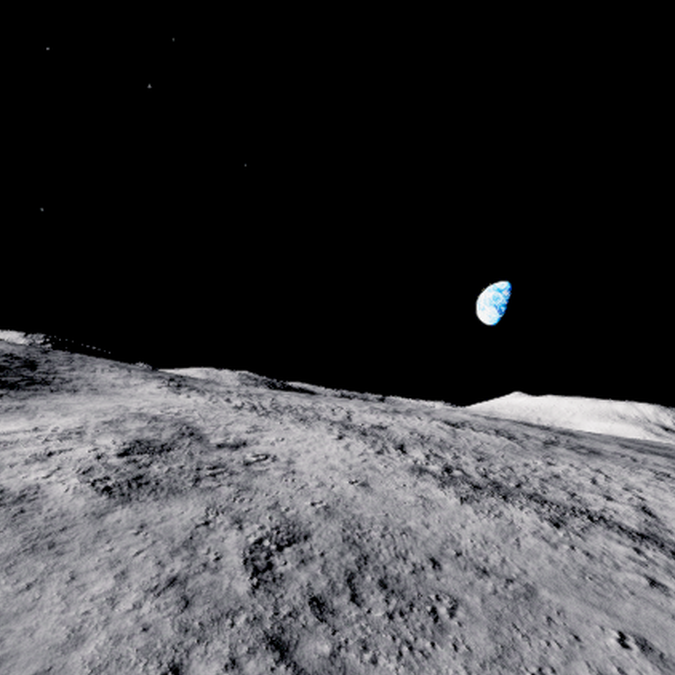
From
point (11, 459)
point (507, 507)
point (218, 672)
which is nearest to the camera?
point (218, 672)

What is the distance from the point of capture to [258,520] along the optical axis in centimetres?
1672

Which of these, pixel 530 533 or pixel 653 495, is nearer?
pixel 530 533

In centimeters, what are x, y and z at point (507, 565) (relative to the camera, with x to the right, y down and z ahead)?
(524, 725, 1617)

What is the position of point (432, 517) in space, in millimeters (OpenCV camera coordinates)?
(3609, 7156, 19978)

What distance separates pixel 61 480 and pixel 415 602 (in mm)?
13118

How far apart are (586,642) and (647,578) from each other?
240 inches

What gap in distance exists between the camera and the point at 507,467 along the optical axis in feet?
109

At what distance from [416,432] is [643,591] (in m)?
30.1

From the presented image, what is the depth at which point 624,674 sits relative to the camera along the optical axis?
11.1 meters

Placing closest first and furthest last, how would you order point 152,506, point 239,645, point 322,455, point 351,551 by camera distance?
point 239,645
point 351,551
point 152,506
point 322,455

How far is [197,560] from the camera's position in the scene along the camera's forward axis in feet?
43.0

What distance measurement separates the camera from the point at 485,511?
21960mm

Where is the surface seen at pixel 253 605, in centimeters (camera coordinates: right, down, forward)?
(-198, 627, 1137)

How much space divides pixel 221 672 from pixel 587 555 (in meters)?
14.2

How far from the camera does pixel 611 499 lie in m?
27.6

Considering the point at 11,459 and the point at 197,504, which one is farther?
the point at 11,459

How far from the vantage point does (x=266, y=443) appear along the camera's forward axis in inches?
1203

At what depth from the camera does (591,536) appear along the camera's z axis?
20391mm

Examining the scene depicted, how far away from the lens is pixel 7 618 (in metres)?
9.30

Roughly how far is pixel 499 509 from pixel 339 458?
9388mm

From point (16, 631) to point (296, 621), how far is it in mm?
5657
